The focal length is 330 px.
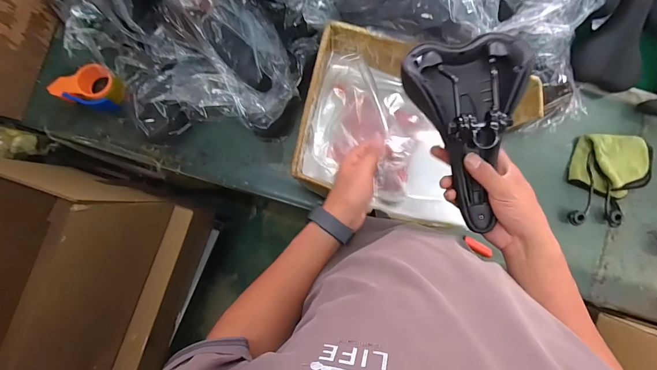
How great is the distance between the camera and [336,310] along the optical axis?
26.7 cm

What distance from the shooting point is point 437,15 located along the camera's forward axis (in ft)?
1.661

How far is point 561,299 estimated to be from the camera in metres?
0.382

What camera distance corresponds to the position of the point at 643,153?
776 millimetres

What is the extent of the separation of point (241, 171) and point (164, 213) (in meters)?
0.239

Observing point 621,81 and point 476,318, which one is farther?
point 621,81

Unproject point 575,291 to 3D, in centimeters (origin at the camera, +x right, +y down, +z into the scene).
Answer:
(29.3, 12.6, 38.7)

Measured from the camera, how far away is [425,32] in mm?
527

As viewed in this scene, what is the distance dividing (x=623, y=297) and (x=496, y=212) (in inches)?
25.54

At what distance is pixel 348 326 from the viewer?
23.7cm

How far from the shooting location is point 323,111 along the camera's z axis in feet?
2.369

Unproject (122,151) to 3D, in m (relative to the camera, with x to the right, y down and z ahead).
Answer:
(-0.470, -0.077, 0.741)

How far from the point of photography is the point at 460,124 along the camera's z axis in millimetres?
387

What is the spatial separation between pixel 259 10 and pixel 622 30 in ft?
2.601

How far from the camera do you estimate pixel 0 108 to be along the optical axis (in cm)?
71.4

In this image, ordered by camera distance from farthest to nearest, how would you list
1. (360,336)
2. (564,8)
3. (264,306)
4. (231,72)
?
(564,8)
(231,72)
(264,306)
(360,336)

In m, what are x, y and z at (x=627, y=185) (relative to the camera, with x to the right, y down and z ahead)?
(0.700, 0.002, 0.763)

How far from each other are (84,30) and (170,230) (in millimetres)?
495

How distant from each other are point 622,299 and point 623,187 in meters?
0.266

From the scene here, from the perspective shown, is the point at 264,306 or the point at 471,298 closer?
the point at 471,298

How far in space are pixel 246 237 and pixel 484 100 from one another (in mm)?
1144

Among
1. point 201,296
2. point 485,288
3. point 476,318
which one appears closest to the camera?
point 476,318

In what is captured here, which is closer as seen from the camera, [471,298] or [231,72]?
[471,298]
